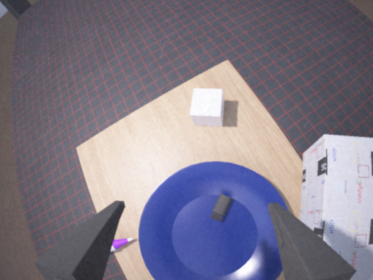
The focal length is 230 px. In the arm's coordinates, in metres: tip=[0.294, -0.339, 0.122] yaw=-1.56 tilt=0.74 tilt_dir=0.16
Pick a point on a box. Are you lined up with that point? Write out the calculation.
Box: pixel (364, 209)
Where the gripper would land, going straight down: (217, 207)
Gap right in the image ≈ 0.152 m
Gap up in the image ≈ -0.017 m
Image right, in the arm's axes = (cos(yaw), sin(yaw)) = (cos(-1.56), sin(-1.56)) = (0.011, -1.000)
Image up, in the arm's axes = (-sin(yaw), cos(yaw)) = (1.000, 0.011)
Move = gap right · image right + gap up · image up = 0.152 · (0.011, -1.000) + (-0.017) · (1.000, 0.011) = (-0.015, -0.152) m
New position = tip + move = (0.294, -0.339) + (-0.015, -0.152) = (0.279, -0.491) m
Distance to move = √((-0.015)² + (-0.152)²) = 0.153 m
Lined up (within 0.02 m)? 0.153 ≥ 0.02, so no
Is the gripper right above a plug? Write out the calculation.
Plug: pixel (220, 207)
Where the gripper would land, going straight down: (217, 207)
Gap right in the image ≈ 0.004 m
Gap up in the image ≈ -0.001 m
Image right, in the arm's axes = (cos(yaw), sin(yaw)) = (cos(-1.56), sin(-1.56)) = (0.011, -1.000)
Image up, in the arm's axes = (-sin(yaw), cos(yaw)) = (1.000, 0.011)
Move = gap right · image right + gap up · image up = 0.004 · (0.011, -1.000) + (-0.001) · (1.000, 0.011) = (-0.001, -0.004) m
New position = tip + move = (0.294, -0.339) + (-0.001, -0.004) = (0.293, -0.343) m
Distance to move = √((-0.001)² + (-0.004)²) = 0.004 m
Lined up (within 0.02 m)? 0.004 < 0.02, so yes
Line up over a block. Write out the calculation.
Block: pixel (207, 107)
Where the gripper would land, going straight down: (217, 207)
Gap right in the image ≈ -0.009 m
Gap up in the image ≈ 0.121 m
Image right, in the arm's axes = (cos(yaw), sin(yaw)) = (cos(-1.56), sin(-1.56)) = (0.011, -1.000)
Image up, in the arm's axes = (-sin(yaw), cos(yaw)) = (1.000, 0.011)
Move = gap right · image right + gap up · image up = -0.009 · (0.011, -1.000) + 0.121 · (1.000, 0.011) = (0.121, 0.010) m
New position = tip + move = (0.294, -0.339) + (0.121, 0.010) = (0.415, -0.329) m
Distance to move = √(0.121² + 0.010²) = 0.121 m
Lined up before the move (within 0.02 m)? 0.121 ≥ 0.02, so no
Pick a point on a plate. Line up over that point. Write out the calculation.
Plate: pixel (207, 243)
Where the gripper would land, going straight down: (217, 207)
Gap right in the image ≈ -0.015 m
Gap up in the image ≈ -0.047 m
Image right, in the arm's axes = (cos(yaw), sin(yaw)) = (cos(-1.56), sin(-1.56)) = (0.011, -1.000)
Image up, in the arm's axes = (-sin(yaw), cos(yaw)) = (1.000, 0.011)
Move = gap right · image right + gap up · image up = -0.015 · (0.011, -1.000) + (-0.047) · (1.000, 0.011) = (-0.047, 0.014) m
New position = tip + move = (0.294, -0.339) + (-0.047, 0.014) = (0.247, -0.325) m
Distance to move = √((-0.047)² + 0.014²) = 0.049 m
Lined up before the move (within 0.02 m)? 0.049 ≥ 0.02, so no
